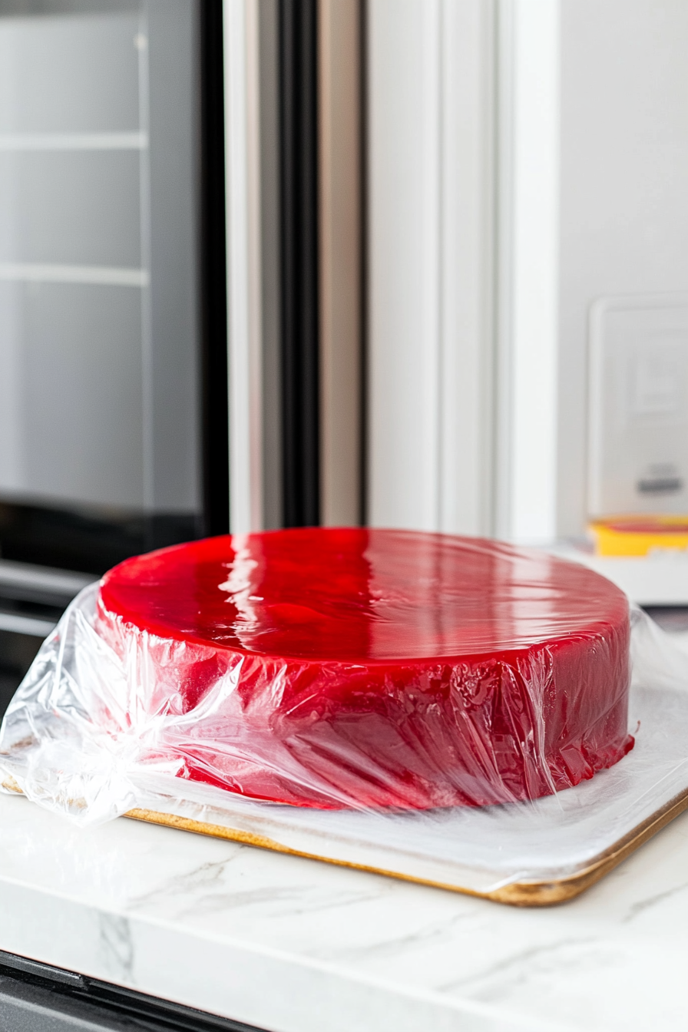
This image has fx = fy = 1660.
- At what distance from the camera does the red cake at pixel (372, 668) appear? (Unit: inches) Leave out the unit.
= 27.0
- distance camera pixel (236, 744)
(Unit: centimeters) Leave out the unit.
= 71.5
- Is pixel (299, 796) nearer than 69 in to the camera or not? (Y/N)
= Y.
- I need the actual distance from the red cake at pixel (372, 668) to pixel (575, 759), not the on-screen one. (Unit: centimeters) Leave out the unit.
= 10.9
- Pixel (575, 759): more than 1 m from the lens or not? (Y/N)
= N.
